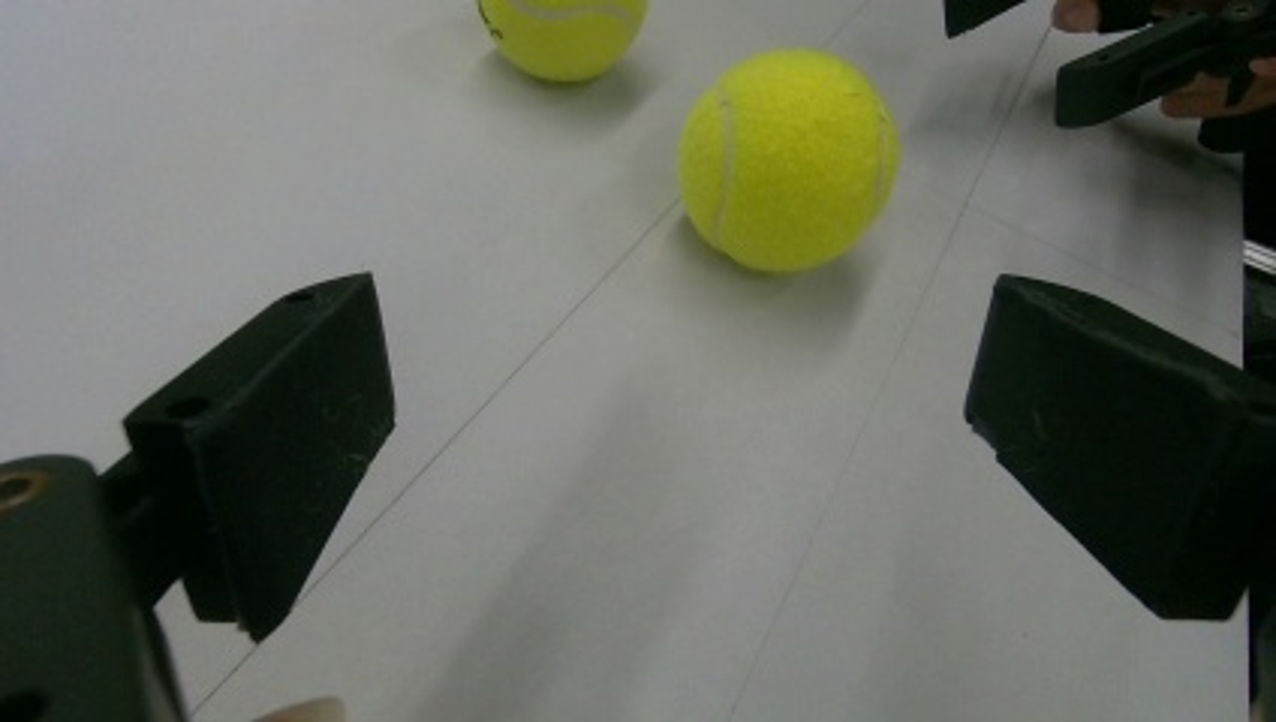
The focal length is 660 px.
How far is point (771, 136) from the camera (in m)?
0.175
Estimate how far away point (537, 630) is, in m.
0.146
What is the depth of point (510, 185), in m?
0.230
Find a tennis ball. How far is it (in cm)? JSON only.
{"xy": [789, 142], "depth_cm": 17.4}
